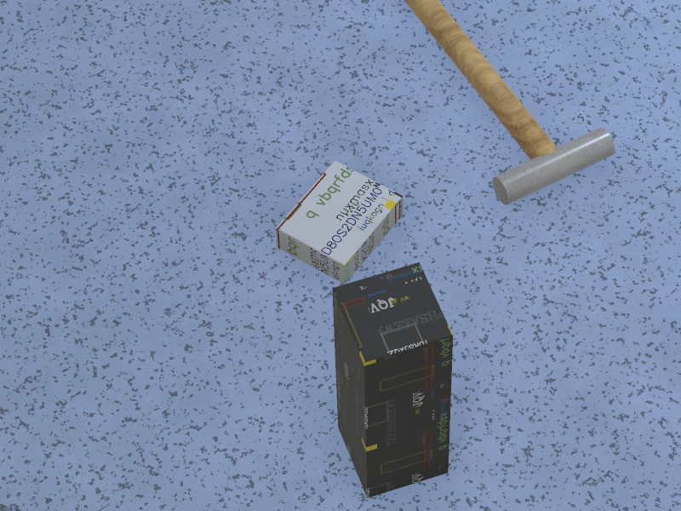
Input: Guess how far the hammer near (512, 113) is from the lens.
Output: 1.98 m.
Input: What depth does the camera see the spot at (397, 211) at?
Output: 1.92 m.
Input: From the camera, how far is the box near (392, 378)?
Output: 1.65 m.
